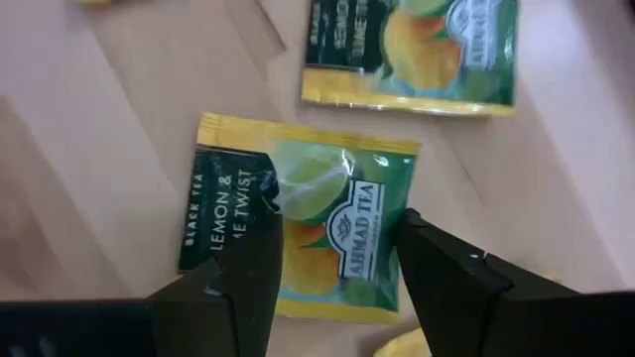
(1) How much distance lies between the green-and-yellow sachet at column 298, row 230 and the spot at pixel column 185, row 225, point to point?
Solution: Just about 3.8 cm.
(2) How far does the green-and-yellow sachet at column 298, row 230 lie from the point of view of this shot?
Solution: It's 10.6 cm away.
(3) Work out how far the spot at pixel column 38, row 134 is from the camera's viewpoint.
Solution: The spot at pixel column 38, row 134 sits about 10.6 cm away.
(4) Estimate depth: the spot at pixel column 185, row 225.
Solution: The spot at pixel column 185, row 225 sits about 10.6 cm away.
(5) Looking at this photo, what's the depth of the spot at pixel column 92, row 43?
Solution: That's 10.8 cm.
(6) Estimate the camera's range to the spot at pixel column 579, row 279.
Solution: 11.9 cm, roughly.
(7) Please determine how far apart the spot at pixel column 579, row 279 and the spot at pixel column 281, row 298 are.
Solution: Just about 11.1 cm.
